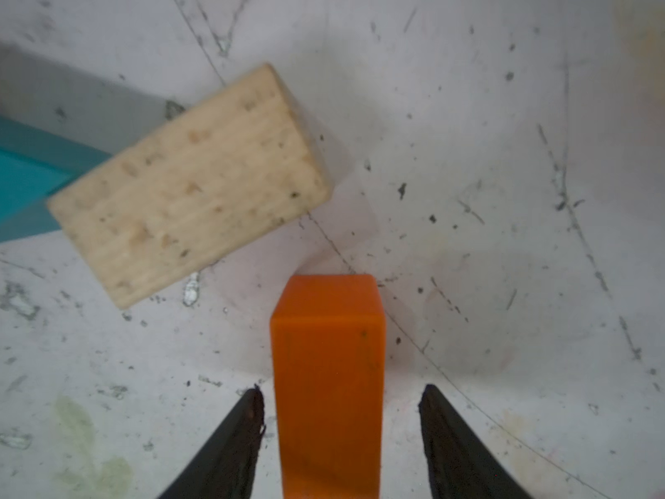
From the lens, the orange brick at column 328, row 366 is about 7.3 centimetres away.
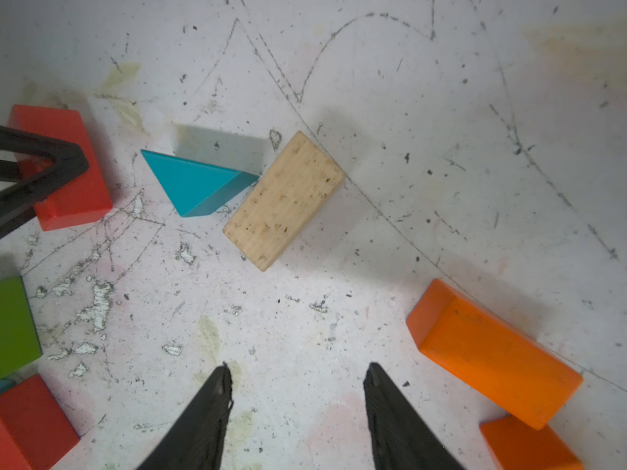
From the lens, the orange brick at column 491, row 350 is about 12.2 centimetres away.
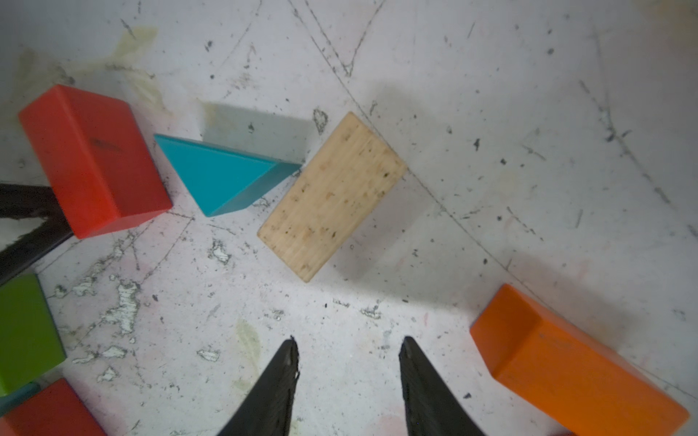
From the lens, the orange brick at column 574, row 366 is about 9.0 centimetres away.
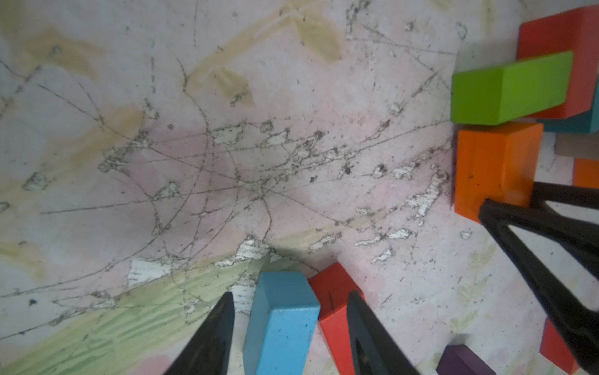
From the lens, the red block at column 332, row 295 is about 13.6 centimetres away.
